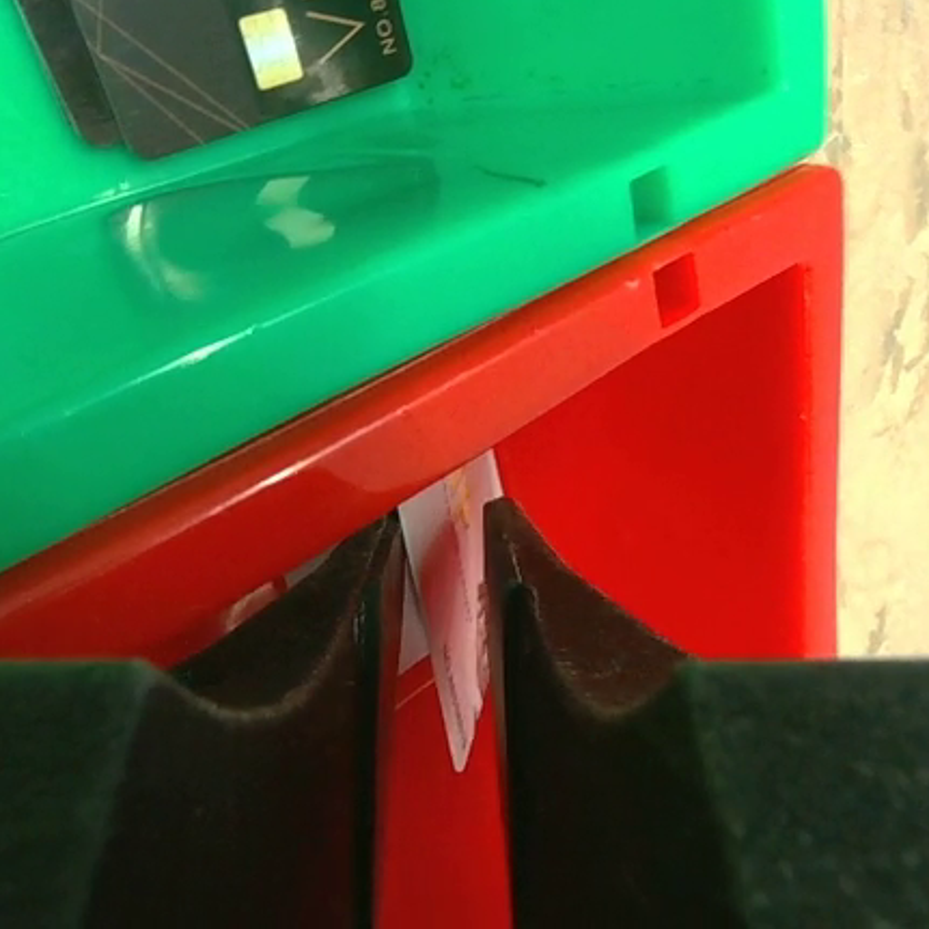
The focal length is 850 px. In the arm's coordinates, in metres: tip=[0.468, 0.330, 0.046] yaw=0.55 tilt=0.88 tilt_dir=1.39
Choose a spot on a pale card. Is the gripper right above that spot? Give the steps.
Pale card: pixel (455, 585)
Going straight down, the gripper lands at: (443, 513)
Error right in the image ≈ -0.005 m
Error up in the image ≈ -0.009 m
Image right, in the arm's axes = (cos(yaw), sin(yaw)) = (cos(0.55), sin(0.55)) = (0.853, 0.523)
Image up, in the arm's axes = (-sin(yaw), cos(yaw)) = (-0.523, 0.853)
Move = error right × image right + error up × image up = -0.005 × (0.853, 0.523) + (-0.009) × (-0.523, 0.853) = (0.000, -0.010) m
Target = tip + move = (0.468, 0.330) + (0.000, -0.010) = (0.468, 0.320) m
Distance to move = √(0.000² + (-0.010)²) = 0.010 m
Lined up (within 0.02 m)? 0.010 < 0.02, so yes
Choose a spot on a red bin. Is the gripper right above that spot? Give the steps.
Red bin: pixel (695, 436)
Going straight down, the gripper lands at: (443, 513)
Error right in the image ≈ 0.025 m
Error up in the image ≈ 0.016 m
Image right, in the arm's axes = (cos(yaw), sin(yaw)) = (cos(0.55), sin(0.55)) = (0.853, 0.523)
Image up, in the arm's axes = (-sin(yaw), cos(yaw)) = (-0.523, 0.853)
Move = error right × image right + error up × image up = 0.025 × (0.853, 0.523) + 0.016 × (-0.523, 0.853) = (0.013, 0.027) m
Target = tip + move = (0.468, 0.330) + (0.013, 0.027) = (0.481, 0.357) m
Distance to move = √(0.013² + 0.027²) = 0.030 m
Lined up (within 0.02 m)? 0.030 ≥ 0.02, so no
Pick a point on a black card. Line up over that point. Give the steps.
Black card: pixel (210, 5)
Going straight down, the gripper lands at: (443, 513)
Error right in the image ≈ -0.027 m
Error up in the image ≈ 0.082 m
Image right, in the arm's axes = (cos(yaw), sin(yaw)) = (cos(0.55), sin(0.55)) = (0.853, 0.523)
Image up, in the arm's axes = (-sin(yaw), cos(yaw)) = (-0.523, 0.853)
Move = error right × image right + error up × image up = -0.027 × (0.853, 0.523) + 0.082 × (-0.523, 0.853) = (-0.066, 0.056) m
Target = tip + move = (0.468, 0.330) + (-0.066, 0.056) = (0.402, 0.386) m
Distance to move = √((-0.066)² + 0.056²) = 0.087 m
Lined up before moving (within 0.02 m)? 0.087 ≥ 0.02, so no
